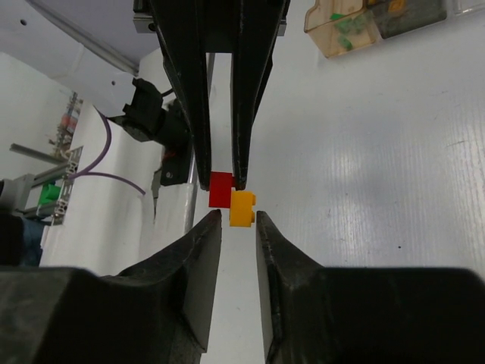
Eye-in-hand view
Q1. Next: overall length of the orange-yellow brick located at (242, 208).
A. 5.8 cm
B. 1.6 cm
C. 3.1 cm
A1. B.

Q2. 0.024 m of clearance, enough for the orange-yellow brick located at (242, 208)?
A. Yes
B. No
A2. A.

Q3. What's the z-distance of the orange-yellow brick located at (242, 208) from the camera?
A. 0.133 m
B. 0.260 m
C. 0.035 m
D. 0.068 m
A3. A.

